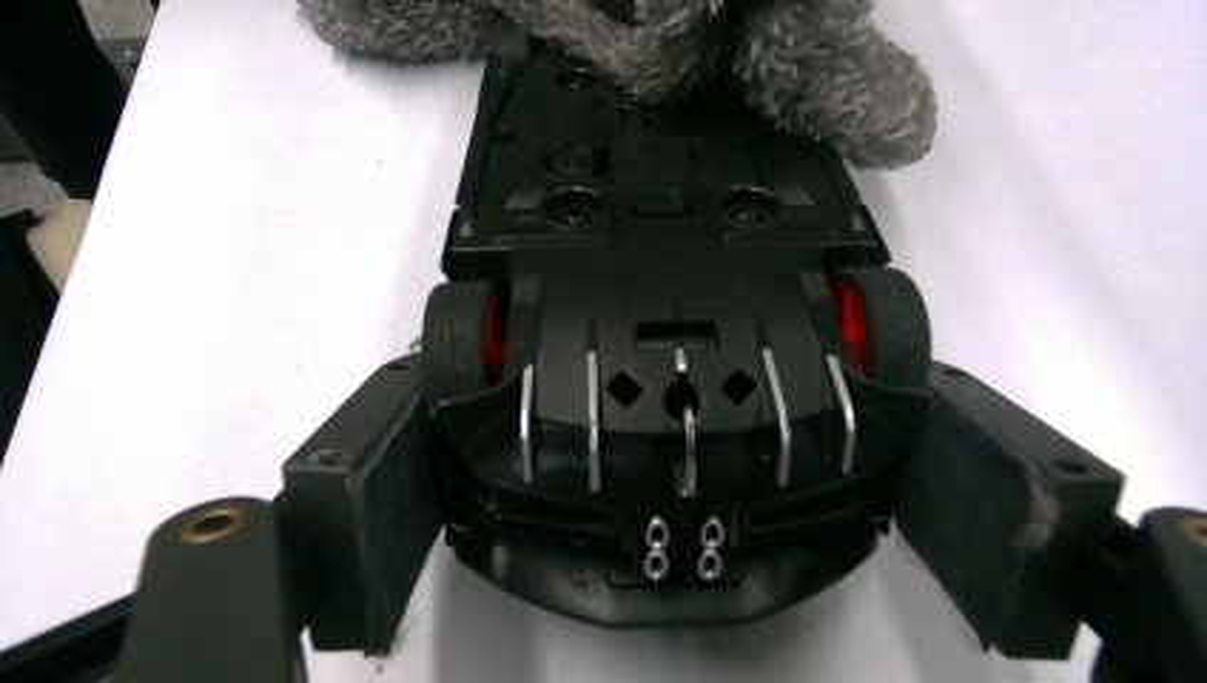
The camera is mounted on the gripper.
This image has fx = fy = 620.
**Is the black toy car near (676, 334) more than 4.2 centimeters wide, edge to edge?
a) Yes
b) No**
a

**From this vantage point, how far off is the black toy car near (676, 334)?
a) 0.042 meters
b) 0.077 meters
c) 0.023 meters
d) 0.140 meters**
b

